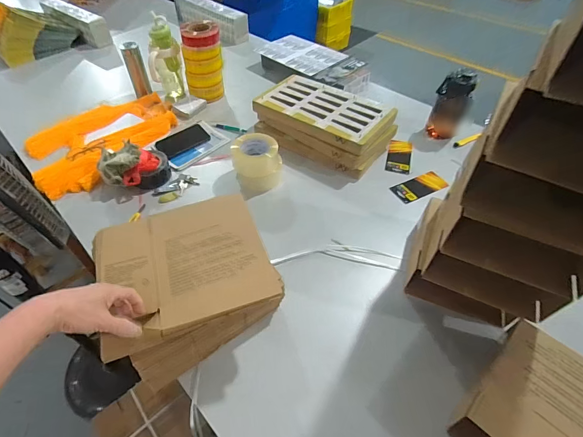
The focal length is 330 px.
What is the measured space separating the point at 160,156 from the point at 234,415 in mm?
675

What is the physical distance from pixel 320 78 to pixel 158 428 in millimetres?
1325

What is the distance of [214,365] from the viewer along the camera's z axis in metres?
0.599

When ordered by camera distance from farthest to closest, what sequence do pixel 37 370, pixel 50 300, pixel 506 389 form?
pixel 37 370
pixel 506 389
pixel 50 300

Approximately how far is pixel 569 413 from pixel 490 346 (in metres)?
0.152

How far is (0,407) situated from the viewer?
1134 mm

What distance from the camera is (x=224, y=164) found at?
954 mm

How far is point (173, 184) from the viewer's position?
89.2 cm

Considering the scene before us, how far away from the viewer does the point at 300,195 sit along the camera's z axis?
2.916 feet

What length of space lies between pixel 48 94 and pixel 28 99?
78mm

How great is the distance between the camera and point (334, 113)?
0.954m

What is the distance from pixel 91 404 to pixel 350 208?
48.36 inches

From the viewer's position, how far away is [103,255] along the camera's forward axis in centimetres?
56.4

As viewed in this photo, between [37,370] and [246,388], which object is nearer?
[246,388]

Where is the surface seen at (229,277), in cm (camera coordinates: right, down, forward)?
(-10.3, 9.7, 53.0)

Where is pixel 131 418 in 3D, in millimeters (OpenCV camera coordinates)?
(-510, 639, 1004)

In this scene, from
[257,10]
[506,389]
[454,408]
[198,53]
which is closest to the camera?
[506,389]

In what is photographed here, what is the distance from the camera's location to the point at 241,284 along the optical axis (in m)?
0.519

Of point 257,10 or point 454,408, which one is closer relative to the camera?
point 454,408

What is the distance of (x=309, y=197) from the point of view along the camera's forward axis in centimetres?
88.8

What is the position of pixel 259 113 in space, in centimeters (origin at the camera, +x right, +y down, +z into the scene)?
(-10.0, -32.5, 101.4)

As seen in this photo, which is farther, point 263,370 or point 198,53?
point 198,53

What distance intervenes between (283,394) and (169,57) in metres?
1.062
